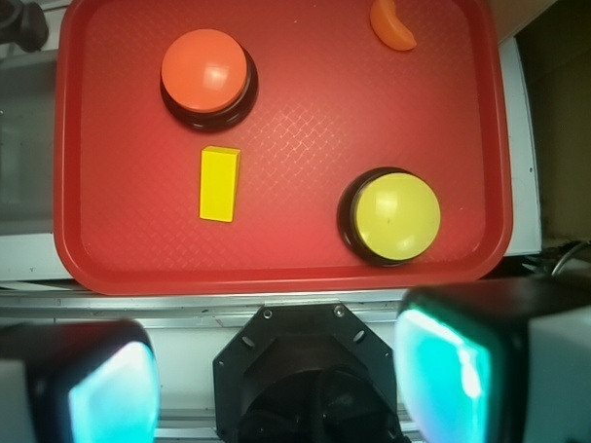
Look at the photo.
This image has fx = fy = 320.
> how far away is the yellow wedge at [220, 183] from the point at [460, 5]
A rough figure will do. Use a full sentence.
The segment joining the point at [460, 5] and the yellow wedge at [220, 183] has a length of 291 millimetres.
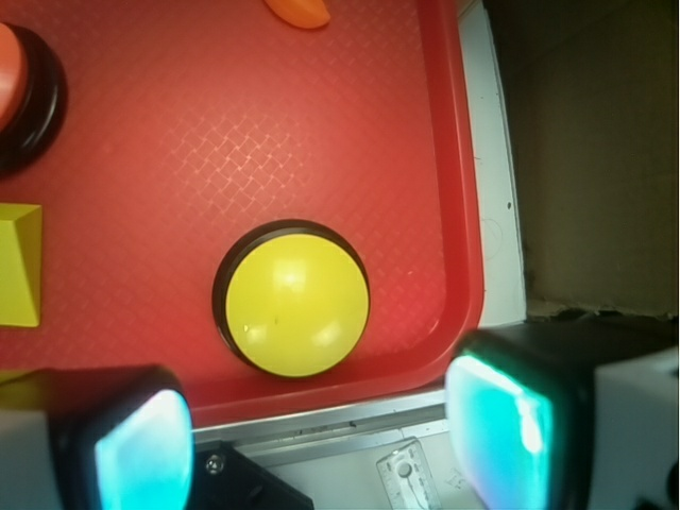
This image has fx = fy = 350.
> how far away is the point at [347, 448] from the yellow button at [295, 303]
A rough figure will do. Use a full sentence.
The segment joining the yellow button at [295, 303] and the point at [347, 448] has a length of 95 millimetres.
